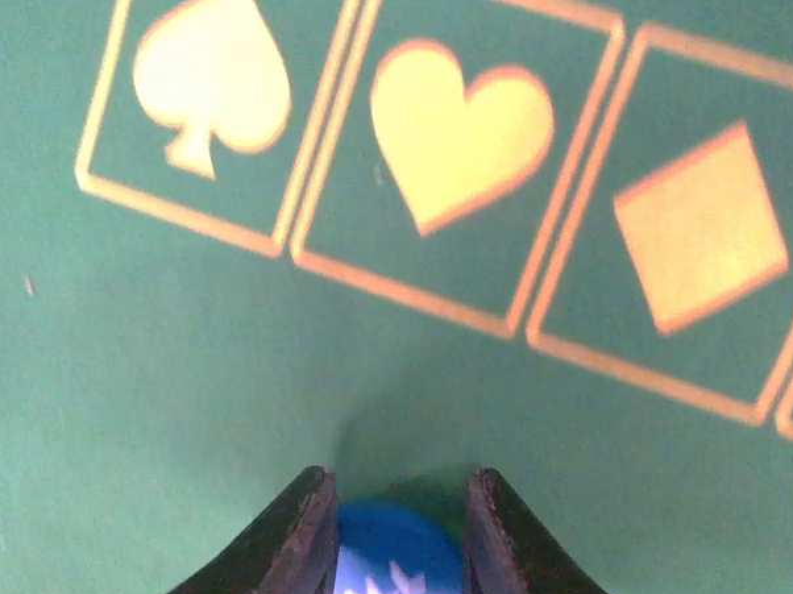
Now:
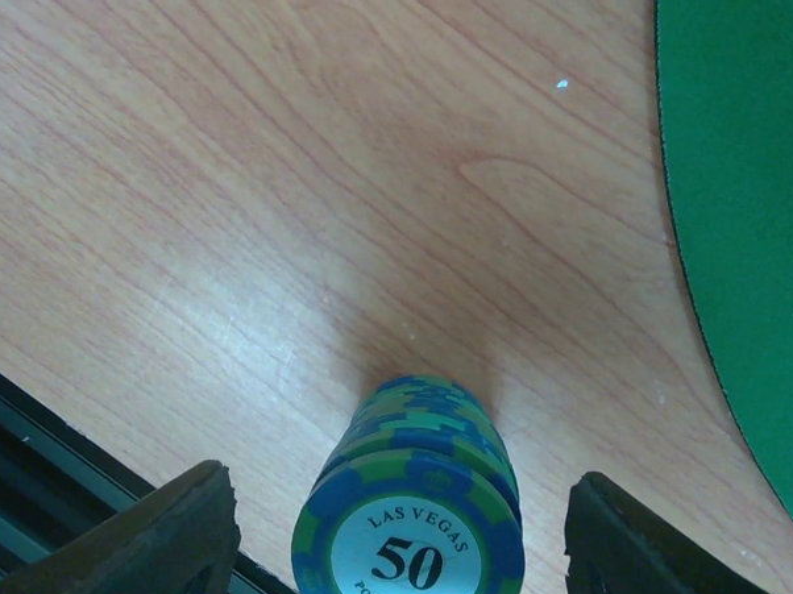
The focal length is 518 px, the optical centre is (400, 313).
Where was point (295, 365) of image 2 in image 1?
out of view
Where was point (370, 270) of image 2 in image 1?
out of view
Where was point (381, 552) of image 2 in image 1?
out of view
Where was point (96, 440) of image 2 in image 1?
out of view
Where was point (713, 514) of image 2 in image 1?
out of view
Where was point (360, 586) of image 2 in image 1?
out of view
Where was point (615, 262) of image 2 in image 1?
out of view
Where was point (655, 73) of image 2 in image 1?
out of view
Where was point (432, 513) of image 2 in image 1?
out of view
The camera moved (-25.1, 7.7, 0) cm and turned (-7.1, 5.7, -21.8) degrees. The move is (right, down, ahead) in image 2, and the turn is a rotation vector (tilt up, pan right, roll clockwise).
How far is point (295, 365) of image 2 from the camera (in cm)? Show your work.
Match in image 1: out of view, so can't triangulate
Depth ≈ 13.9 cm
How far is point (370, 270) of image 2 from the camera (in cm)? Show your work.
Match in image 1: out of view, so can't triangulate
Depth ≈ 13.2 cm
